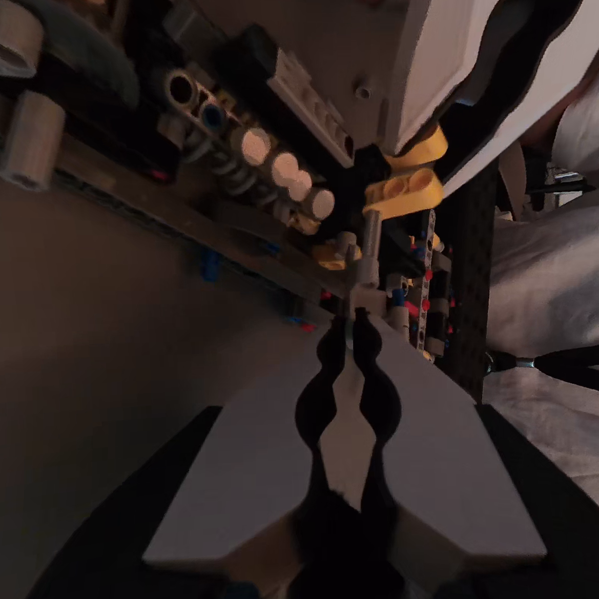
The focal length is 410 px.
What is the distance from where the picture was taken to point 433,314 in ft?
0.737

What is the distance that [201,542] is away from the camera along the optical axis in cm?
6.3

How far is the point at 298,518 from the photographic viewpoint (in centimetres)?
6.6

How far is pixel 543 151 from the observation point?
40.7cm

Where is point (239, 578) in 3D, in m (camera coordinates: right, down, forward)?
(-0.009, 0.043, 0.059)

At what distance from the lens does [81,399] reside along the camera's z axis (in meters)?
0.104

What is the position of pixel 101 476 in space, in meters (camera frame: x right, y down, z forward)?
(-0.049, 0.045, 0.105)

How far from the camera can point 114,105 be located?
102 mm

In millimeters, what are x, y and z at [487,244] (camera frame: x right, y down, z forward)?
(152, -42, 324)

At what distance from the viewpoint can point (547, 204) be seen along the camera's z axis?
31.76 inches

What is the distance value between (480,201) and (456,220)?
0.158ft

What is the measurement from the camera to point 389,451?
0.254 ft

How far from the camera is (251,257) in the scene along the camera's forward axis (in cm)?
13.9
